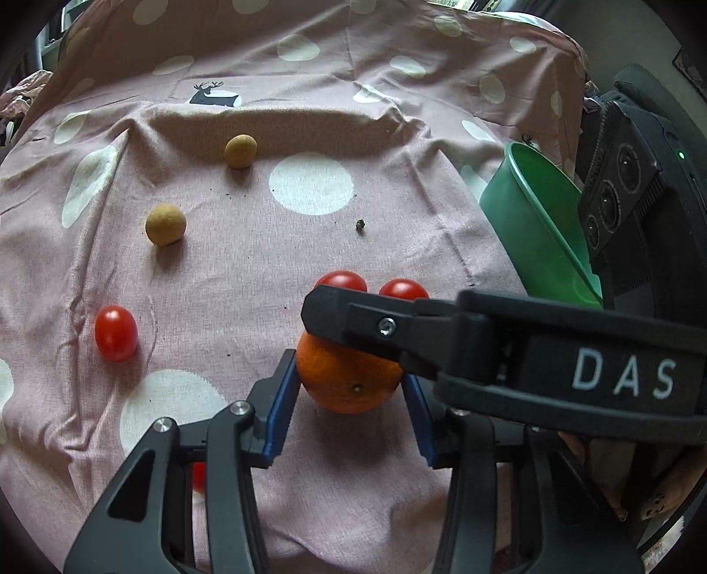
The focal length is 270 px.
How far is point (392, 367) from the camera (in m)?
0.096
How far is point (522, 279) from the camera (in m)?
0.171
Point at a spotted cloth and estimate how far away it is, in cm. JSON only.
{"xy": [381, 112], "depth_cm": 21.8}
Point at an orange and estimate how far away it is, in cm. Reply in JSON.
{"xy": [349, 381], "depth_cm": 9.1}
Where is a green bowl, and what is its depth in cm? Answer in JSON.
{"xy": [529, 202], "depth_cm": 14.7}
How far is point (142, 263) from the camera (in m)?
0.128
